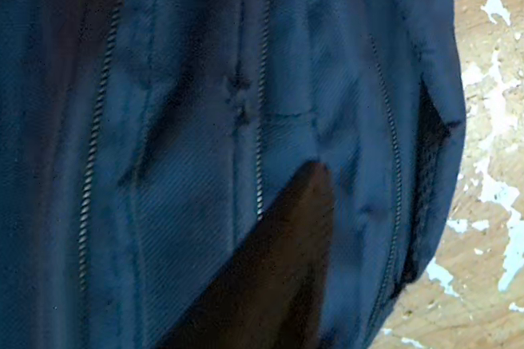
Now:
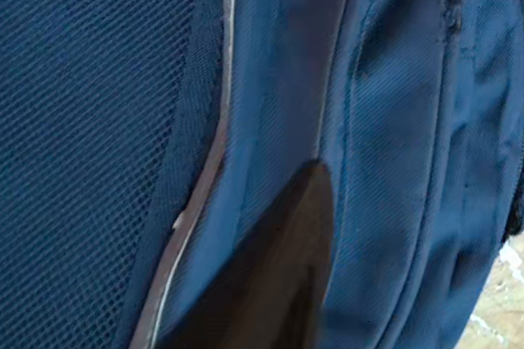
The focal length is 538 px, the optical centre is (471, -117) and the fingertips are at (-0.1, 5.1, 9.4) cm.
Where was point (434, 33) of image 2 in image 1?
[220, 126]
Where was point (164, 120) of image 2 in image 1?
out of view
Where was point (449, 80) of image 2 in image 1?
[243, 180]
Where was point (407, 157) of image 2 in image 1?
[202, 274]
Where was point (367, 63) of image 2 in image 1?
[148, 167]
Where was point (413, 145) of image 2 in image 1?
[207, 261]
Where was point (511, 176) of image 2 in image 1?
[376, 241]
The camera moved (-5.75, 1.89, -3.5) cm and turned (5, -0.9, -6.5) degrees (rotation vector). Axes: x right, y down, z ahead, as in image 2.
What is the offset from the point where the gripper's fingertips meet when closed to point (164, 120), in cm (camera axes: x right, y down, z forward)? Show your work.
Match in image 1: out of view, so can't triangulate
Depth by eye: about 17.8 cm
Right of the camera: about -10.2 cm
Down from the camera: about 7.4 cm
From the fingertips = (right, down, depth) - fingertips = (-10.2, 7.4, 17.8) - (-0.1, 5.1, 9.4) = (-10.1, 2.3, 8.4) cm
Between the fingers? no
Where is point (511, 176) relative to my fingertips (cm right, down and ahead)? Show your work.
Match in image 1: (376, 241)
Lens distortion: small
Without the rotation = (376, 241) rotated by (-5, 0.9, 6.5) degrees = (334, 298)
Disparity in x = 334 - 511 = -177 px
Pixels from centre = 334 - 471 = -137 px
Depth = (focal length * move right - pixels from centre * move ahead) / disparity = (538 * (-5.75) - (-137) * (-3.5)) / (-177) = (-3093.5 - 479.5) / (-177) = -3573 / (-177) = 20.2 cm
Right of the camera: about 1.5 cm
Down from the camera: about 10.3 cm
From the fingertips = (right, down, depth) - fingertips = (1.5, 10.3, 20.2) - (-0.1, 5.1, 9.4) = (1.6, 5.2, 10.8) cm
Between the fingers? no
